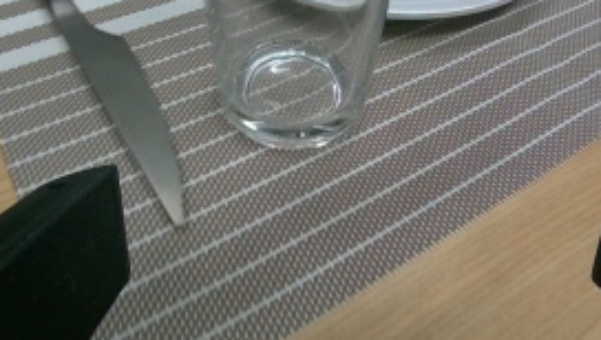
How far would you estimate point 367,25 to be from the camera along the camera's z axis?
14.5 cm

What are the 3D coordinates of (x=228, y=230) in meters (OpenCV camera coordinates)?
(-0.024, 0.020, 0.160)

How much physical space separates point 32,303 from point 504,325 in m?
0.13

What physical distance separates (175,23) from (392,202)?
129 mm

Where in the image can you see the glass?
[294,27]

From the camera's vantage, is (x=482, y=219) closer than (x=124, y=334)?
No

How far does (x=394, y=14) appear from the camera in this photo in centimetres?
20.6

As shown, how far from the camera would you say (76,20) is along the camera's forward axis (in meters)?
0.21

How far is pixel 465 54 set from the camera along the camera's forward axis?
8.48 inches

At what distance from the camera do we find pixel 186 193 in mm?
168

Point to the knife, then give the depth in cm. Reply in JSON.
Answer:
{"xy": [104, 60], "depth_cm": 20.2}

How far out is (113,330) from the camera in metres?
0.14

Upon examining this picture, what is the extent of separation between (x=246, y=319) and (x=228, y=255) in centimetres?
2.2

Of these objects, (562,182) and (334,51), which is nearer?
(334,51)

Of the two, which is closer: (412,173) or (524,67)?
(412,173)

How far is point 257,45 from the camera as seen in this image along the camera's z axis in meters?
0.14

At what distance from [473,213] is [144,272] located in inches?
4.40

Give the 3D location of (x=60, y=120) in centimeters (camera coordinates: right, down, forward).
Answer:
(-9.1, -1.9, 18.5)

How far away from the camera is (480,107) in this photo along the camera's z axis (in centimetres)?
19.6
